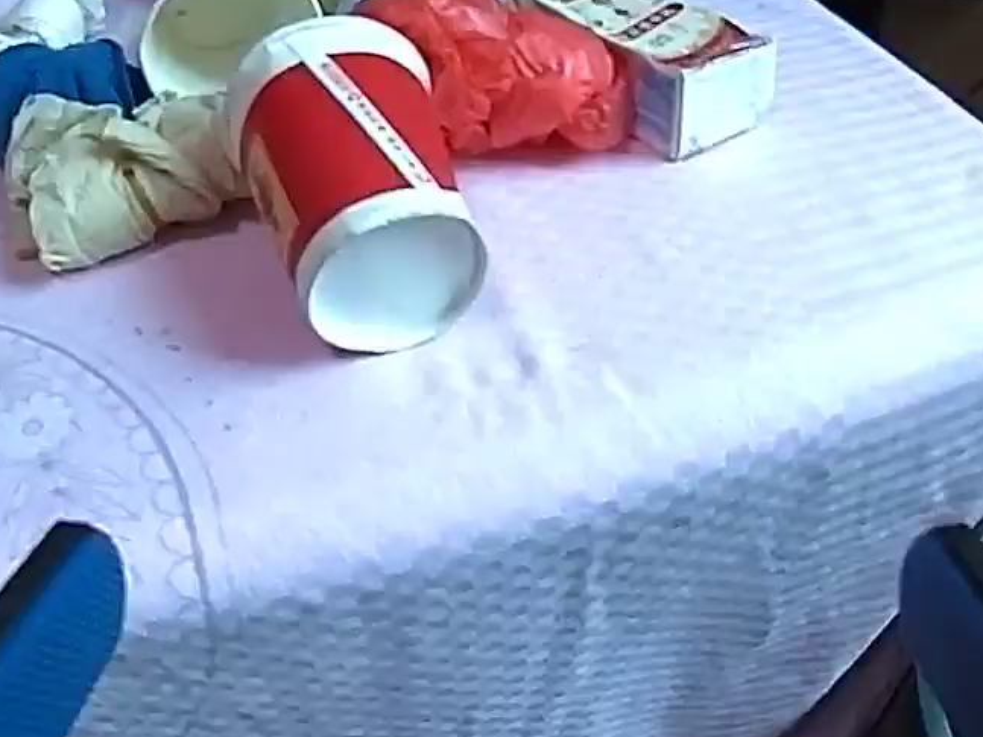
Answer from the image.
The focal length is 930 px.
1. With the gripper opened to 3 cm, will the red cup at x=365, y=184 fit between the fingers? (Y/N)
N.
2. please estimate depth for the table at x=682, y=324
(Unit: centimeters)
26.3 cm.
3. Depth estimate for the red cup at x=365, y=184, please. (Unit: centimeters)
23.1 cm.
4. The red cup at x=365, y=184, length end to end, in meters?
0.102 m.
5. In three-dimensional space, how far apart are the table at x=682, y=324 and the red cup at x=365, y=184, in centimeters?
9.9 cm.
